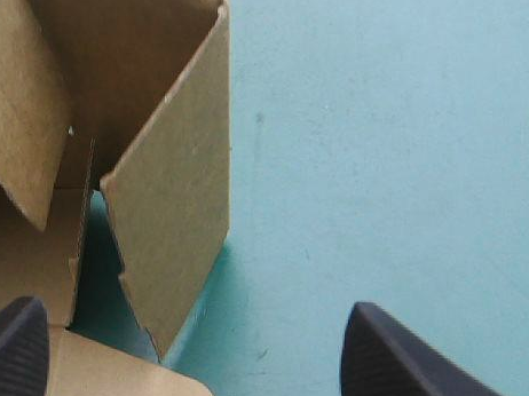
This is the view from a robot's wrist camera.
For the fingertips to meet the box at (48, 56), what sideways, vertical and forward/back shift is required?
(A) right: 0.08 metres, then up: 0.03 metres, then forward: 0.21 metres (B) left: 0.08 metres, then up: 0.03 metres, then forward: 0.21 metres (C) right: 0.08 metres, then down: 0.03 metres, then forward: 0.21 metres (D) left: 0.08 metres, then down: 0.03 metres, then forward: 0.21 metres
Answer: B
